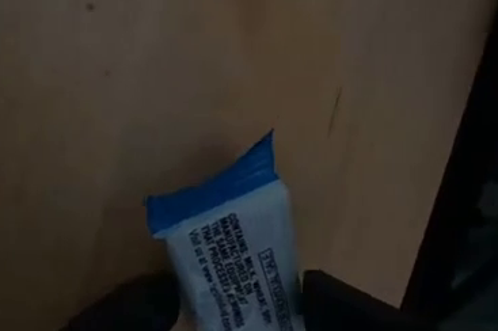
Please say distance from gripper finger tip until the blue-and-white candy bar seen at (239,305).
Roughly 1.5 cm
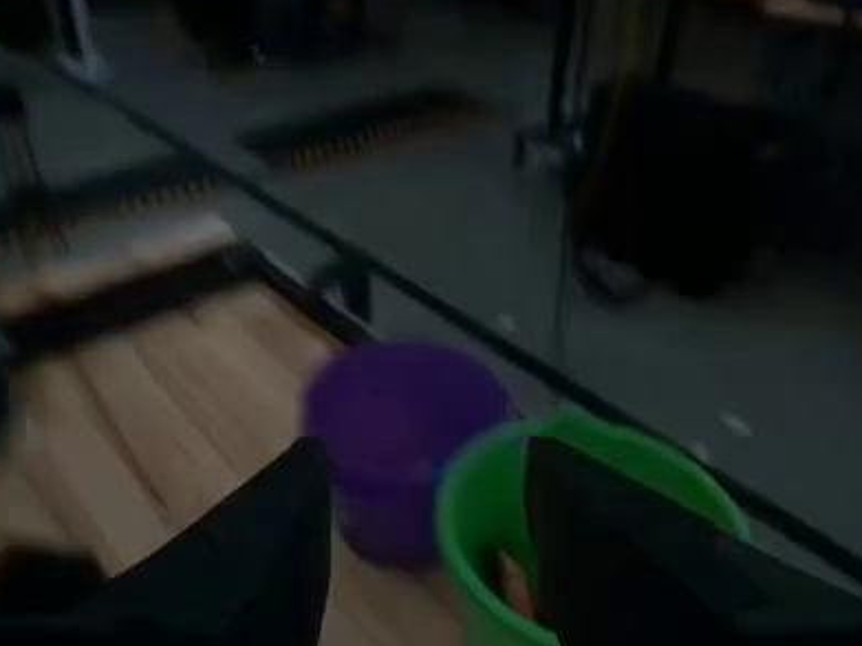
Please say distance from gripper finger tip until the green bucket seen at (486,614).
Roughly 27.1 cm
